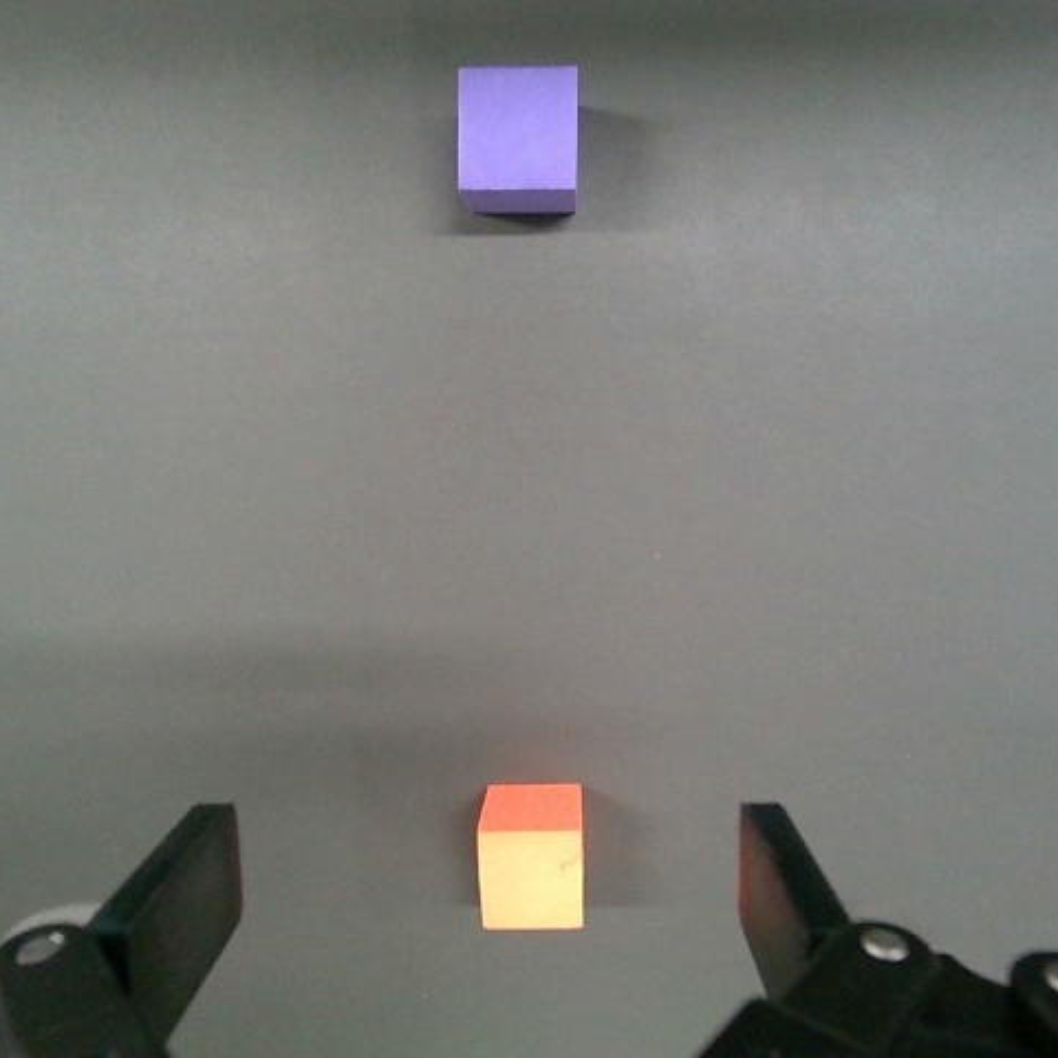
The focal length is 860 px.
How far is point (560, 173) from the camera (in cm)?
44.5
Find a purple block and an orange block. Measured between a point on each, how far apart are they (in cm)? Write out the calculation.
Purple block: pixel (519, 111), depth: about 44.0 cm
Orange block: pixel (530, 825), depth: about 51.1 cm
Difference in the image plane: about 39.4 cm
Depth difference = 51.1 - 44.0 = 7.1 cm
Distance = sqrt(difference in the image plane^2 + depth difference^2) = sqrt(39.4^2 + 7.1^2) = 40.0 cm
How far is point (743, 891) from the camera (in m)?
0.149
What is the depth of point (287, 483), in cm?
53.3
